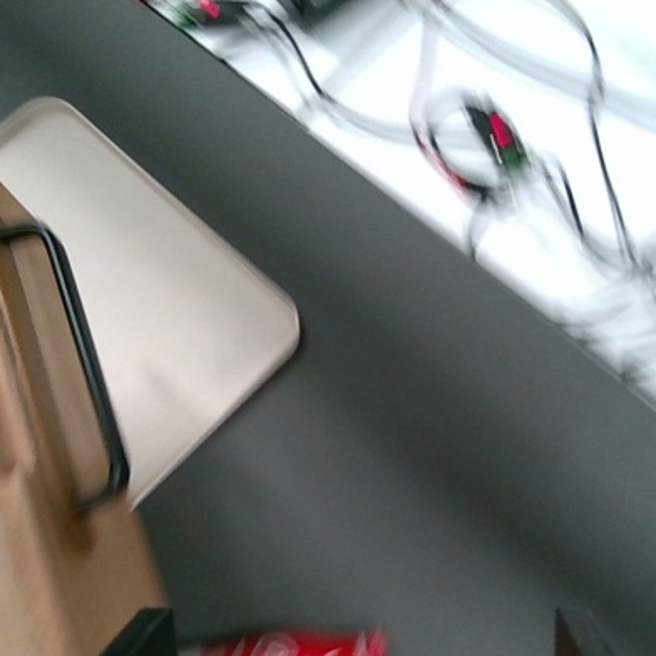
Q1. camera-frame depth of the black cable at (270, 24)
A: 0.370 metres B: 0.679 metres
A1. B

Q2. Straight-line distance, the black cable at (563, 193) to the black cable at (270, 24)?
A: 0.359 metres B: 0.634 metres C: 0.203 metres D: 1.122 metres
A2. A

